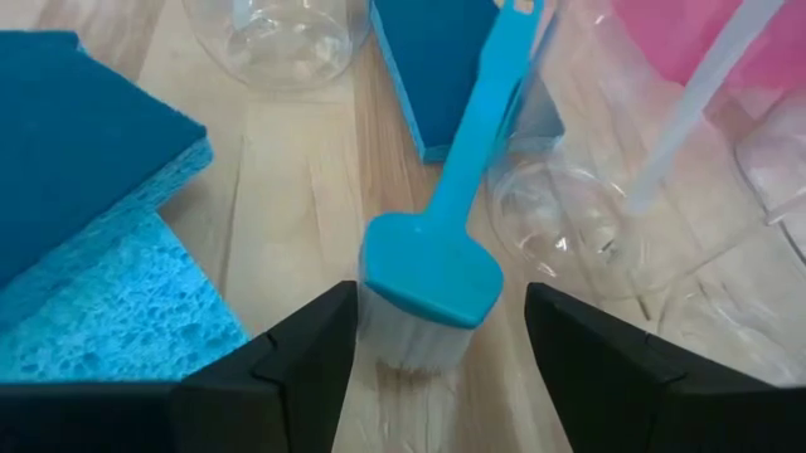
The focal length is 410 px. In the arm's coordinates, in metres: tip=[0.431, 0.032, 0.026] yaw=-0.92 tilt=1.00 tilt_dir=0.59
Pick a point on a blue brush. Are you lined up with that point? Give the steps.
Blue brush: at (432, 276)
Going straight down, the gripper lands at: (443, 298)
Error right in the picture: about -0.003 m
Error up in the picture: about 0.004 m
Picture right, in the arm's axes = (cos(yaw), sin(yaw)) = (cos(-0.92), sin(-0.92)) = (0.606, -0.796)
Picture up, in the arm's axes = (-sin(yaw), cos(yaw)) = (0.796, 0.606)
Move = error right * picture right + error up * picture up = -0.003 * (0.606, -0.796) + 0.004 * (0.796, 0.606) = (0.001, 0.005) m
New position = tip + move = (0.431, 0.032) + (0.001, 0.005) = (0.432, 0.037) m
Distance to move = sqrt(0.001^2 + 0.005^2) = 0.005 m
Lined up (within 0.02 m)? 0.005 < 0.02, so yes
